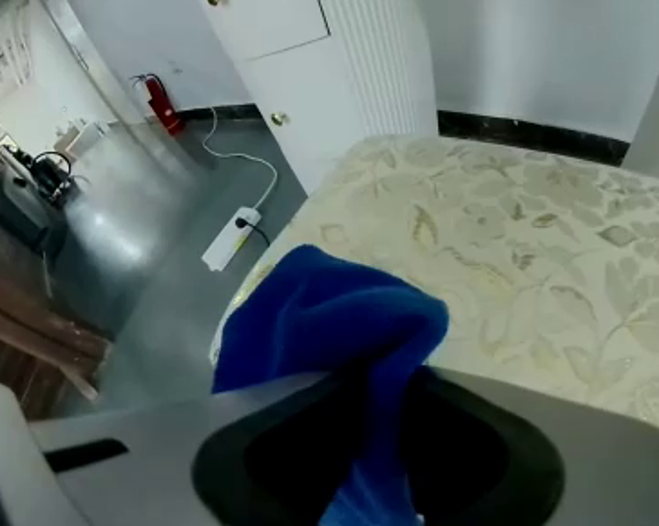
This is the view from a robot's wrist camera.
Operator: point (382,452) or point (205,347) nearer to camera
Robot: point (382,452)
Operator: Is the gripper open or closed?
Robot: Closed on the cloth
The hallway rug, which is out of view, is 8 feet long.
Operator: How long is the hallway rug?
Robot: 8 feet
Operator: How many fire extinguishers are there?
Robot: There is one fire extinguisher.
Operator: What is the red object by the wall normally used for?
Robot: Putting out fires
